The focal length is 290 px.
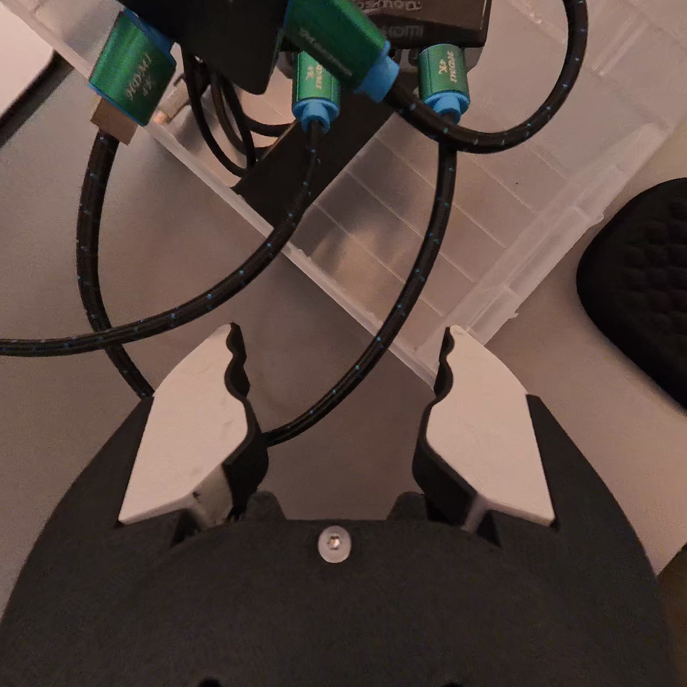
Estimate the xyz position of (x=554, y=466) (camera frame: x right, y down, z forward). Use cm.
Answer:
(4.9, 2.8, 6.6)

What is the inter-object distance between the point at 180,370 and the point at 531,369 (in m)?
0.227

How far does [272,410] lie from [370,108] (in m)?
0.207

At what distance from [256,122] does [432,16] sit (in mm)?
137

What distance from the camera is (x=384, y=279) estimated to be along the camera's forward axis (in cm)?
21.6

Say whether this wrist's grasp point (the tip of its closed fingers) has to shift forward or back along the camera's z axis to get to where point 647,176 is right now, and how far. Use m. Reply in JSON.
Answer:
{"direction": "forward", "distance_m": 0.073}

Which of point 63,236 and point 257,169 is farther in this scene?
point 63,236

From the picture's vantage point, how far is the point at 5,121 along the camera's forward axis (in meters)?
0.221

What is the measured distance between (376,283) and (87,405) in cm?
23.5

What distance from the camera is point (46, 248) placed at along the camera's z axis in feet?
0.716

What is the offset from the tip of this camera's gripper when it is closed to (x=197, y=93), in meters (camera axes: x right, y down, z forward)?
(-0.090, -0.146, 0.036)

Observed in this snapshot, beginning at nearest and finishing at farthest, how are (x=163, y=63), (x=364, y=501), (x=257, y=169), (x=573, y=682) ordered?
(x=573, y=682), (x=163, y=63), (x=257, y=169), (x=364, y=501)

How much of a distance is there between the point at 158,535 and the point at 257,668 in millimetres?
30

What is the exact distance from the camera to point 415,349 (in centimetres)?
21.5

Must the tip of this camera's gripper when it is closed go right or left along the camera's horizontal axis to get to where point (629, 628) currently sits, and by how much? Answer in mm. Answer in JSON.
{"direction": "right", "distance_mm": 44}

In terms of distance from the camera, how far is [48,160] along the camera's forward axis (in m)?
0.220

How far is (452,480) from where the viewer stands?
0.064 meters

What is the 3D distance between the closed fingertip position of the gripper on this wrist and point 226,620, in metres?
0.115

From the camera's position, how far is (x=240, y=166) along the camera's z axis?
8.63 inches

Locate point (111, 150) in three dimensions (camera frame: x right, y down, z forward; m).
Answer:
(-0.090, -0.075, 0.112)

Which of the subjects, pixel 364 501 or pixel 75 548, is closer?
pixel 75 548

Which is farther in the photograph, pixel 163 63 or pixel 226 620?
pixel 163 63

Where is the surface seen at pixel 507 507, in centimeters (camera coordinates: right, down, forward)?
(3.4, 3.4, 5.9)

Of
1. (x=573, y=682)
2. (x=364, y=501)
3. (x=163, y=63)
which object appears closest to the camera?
(x=573, y=682)

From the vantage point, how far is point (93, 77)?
0.314ft

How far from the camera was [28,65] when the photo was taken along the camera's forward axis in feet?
0.715

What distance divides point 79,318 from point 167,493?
0.229 m
